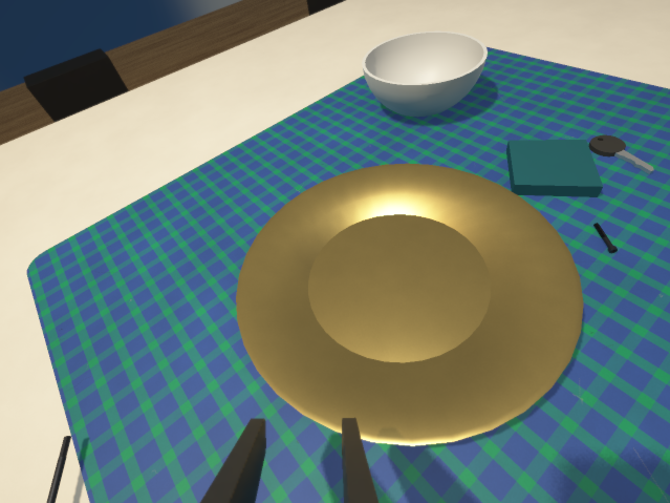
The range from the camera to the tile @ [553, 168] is 265 mm.
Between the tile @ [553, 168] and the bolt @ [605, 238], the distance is 66 mm.
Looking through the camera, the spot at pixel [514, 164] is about 274 mm away.
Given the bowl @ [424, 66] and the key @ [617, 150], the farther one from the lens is the bowl.
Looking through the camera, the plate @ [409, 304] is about 217 mm away.
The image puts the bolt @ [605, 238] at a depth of 226 mm.
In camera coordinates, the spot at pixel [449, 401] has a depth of 170 mm.
